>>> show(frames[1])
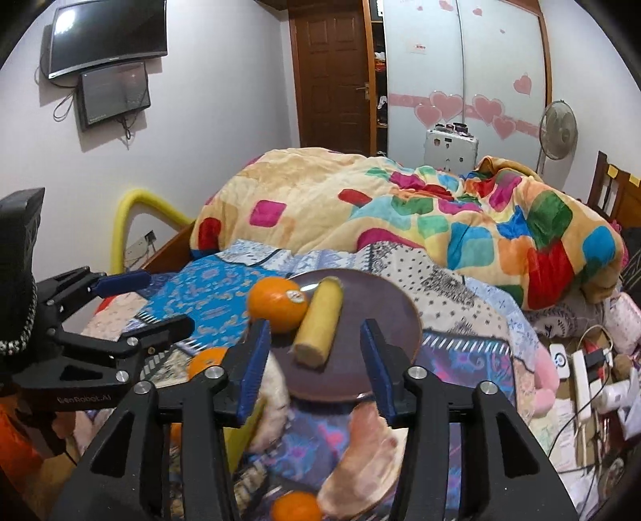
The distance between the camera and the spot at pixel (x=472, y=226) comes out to 51 centimetres.
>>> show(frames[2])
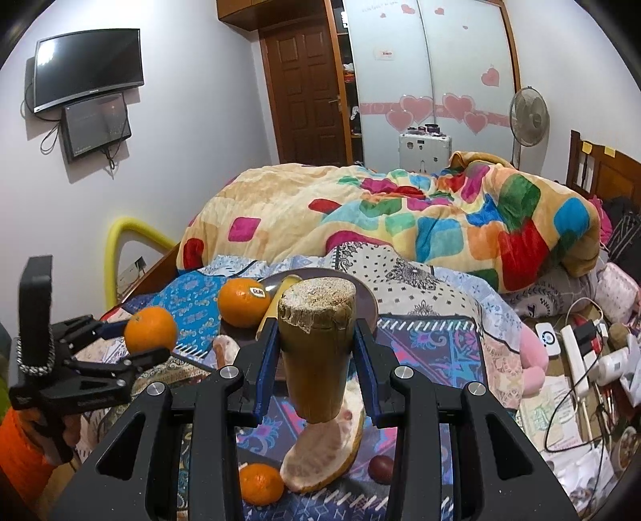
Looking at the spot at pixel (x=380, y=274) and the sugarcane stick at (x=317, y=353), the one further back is the spot at pixel (x=380, y=274).
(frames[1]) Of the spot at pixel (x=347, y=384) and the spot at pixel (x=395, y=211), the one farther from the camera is the spot at pixel (x=395, y=211).
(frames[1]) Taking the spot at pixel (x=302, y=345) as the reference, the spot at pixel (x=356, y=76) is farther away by 170 centimetres.
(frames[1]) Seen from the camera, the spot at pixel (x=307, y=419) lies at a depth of 20 centimetres.
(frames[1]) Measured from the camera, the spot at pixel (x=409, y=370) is 8 centimetres away.
